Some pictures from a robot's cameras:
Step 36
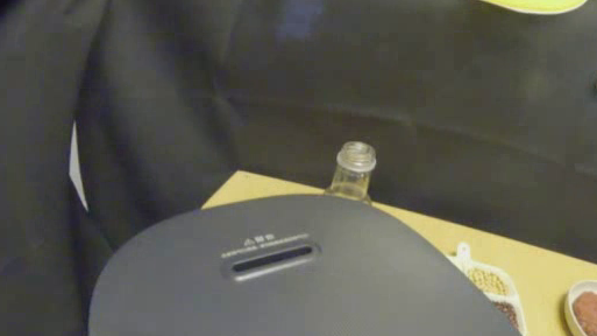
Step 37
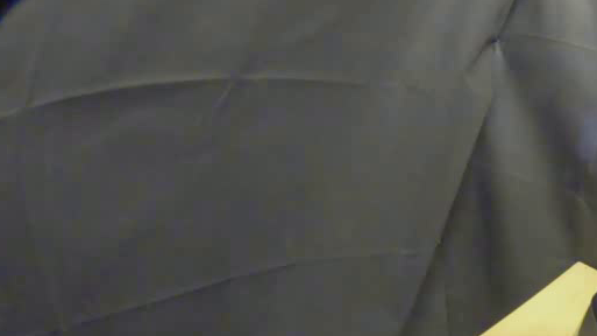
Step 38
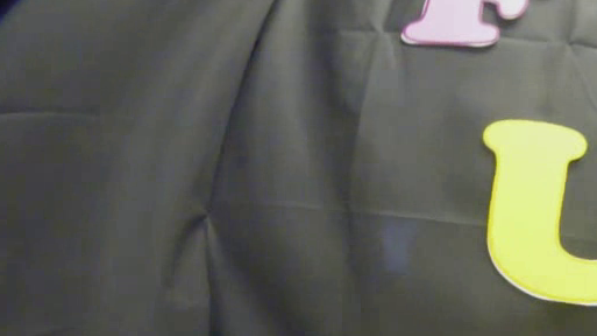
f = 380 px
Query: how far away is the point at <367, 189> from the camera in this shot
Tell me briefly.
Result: The camera is 0.667 metres from the point at <367, 189>.
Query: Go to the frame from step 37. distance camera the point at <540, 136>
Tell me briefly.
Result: Maybe 0.752 metres.
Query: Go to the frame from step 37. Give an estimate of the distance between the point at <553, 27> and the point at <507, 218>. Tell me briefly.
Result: That's roughly 0.579 metres.
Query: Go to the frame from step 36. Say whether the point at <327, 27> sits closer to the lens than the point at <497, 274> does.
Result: no
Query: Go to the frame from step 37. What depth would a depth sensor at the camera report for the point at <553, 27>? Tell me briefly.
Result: Depth: 0.716 metres.
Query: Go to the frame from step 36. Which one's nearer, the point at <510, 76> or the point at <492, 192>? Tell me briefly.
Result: The closer one is the point at <510, 76>.
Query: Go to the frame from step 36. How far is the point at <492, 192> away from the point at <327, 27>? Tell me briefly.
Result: Close to 0.463 metres.
